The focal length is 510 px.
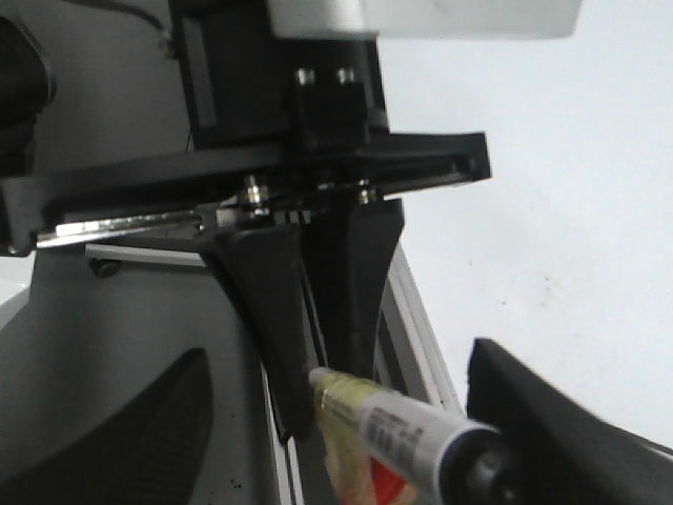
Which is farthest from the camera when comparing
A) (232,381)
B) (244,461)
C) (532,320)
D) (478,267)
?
(232,381)

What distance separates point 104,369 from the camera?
1.18 metres

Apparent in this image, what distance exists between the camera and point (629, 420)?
0.30m

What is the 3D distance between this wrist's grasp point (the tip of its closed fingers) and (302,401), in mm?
55

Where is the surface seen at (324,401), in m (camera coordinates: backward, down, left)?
(-0.155, 0.048, 0.005)

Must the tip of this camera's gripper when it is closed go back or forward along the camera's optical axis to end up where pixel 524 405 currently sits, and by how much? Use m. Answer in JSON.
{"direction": "back", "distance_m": 0.032}

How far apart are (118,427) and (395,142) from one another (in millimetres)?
119

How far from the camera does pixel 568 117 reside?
43.5 centimetres

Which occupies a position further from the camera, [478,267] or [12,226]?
[478,267]

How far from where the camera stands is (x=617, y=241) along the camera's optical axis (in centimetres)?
36.4

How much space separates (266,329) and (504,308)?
24.1cm

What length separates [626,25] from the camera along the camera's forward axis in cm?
46.5

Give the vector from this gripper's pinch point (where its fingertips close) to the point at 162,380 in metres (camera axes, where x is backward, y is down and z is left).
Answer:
(0.024, -0.007, 0.033)

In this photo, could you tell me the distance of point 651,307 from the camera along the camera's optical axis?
33.2 centimetres

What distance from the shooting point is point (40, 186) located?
0.13 metres

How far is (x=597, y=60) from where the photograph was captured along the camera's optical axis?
0.46 m

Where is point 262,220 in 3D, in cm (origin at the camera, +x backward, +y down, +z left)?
(-17.2, -0.7, 2.6)

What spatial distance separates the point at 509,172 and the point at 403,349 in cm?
17.2

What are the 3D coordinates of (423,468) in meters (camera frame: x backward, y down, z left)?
(-0.090, 0.039, -0.014)

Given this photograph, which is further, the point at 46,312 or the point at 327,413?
the point at 46,312

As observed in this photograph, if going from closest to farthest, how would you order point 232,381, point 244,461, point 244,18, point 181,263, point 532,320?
1. point 244,18
2. point 532,320
3. point 244,461
4. point 232,381
5. point 181,263

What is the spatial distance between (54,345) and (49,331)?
38mm

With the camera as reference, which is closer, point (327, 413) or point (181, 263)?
point (327, 413)

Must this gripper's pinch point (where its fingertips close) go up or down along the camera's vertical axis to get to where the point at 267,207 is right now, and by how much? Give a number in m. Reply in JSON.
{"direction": "up", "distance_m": 0.043}

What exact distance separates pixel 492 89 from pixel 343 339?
0.37 meters

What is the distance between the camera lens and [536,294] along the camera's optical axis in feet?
1.19

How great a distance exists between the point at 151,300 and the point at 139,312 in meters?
0.05
